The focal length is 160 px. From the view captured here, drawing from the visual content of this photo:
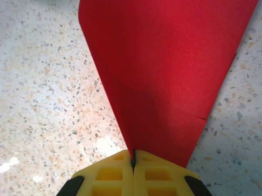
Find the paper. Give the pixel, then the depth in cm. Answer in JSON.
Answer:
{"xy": [163, 69], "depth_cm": 9.6}

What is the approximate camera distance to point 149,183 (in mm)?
57

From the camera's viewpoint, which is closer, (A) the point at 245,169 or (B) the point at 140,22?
(A) the point at 245,169

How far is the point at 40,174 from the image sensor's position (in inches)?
5.29

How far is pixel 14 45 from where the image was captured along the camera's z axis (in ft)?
0.574

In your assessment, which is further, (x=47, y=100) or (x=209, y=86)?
(x=47, y=100)

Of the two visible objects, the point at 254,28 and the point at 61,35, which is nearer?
the point at 254,28

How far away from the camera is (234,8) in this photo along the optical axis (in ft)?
0.276

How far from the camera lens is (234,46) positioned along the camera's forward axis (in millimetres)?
83

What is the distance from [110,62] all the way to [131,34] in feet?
0.081

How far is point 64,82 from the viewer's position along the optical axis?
0.444 feet

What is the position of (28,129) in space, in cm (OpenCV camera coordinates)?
(-9.6, 2.8, 14.8)

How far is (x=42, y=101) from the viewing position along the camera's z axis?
0.144 m

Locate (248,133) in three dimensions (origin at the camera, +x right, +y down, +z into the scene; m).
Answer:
(0.058, 0.017, 0.078)

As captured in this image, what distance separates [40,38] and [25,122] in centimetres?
8.3

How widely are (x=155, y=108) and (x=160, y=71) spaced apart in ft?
0.073

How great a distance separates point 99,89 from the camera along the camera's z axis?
0.119m

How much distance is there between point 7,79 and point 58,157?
11.2 cm
